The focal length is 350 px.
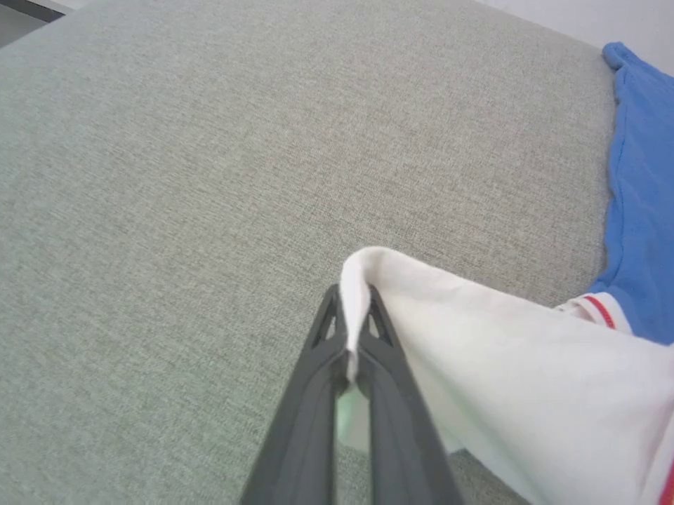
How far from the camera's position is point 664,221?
15.7cm

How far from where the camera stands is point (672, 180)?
0.558 feet

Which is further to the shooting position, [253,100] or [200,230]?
[253,100]

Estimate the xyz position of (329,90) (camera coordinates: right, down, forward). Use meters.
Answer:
(-0.004, -0.094, 0.199)

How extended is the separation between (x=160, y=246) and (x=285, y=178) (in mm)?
62

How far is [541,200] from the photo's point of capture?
0.524ft

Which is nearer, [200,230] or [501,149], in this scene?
[200,230]

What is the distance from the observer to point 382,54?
0.733ft

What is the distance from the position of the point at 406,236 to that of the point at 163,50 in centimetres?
19.7

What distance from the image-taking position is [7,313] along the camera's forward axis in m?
0.147

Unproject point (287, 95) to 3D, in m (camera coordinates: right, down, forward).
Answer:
(-0.028, -0.089, 0.196)

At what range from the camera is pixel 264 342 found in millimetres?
138

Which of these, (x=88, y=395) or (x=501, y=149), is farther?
(x=501, y=149)

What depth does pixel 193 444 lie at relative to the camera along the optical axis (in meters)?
0.129

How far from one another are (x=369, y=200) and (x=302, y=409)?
0.367 feet

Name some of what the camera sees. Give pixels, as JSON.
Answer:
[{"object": "sleeve", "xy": [514, 379]}]

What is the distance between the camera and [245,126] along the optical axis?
182mm

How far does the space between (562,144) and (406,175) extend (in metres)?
0.097
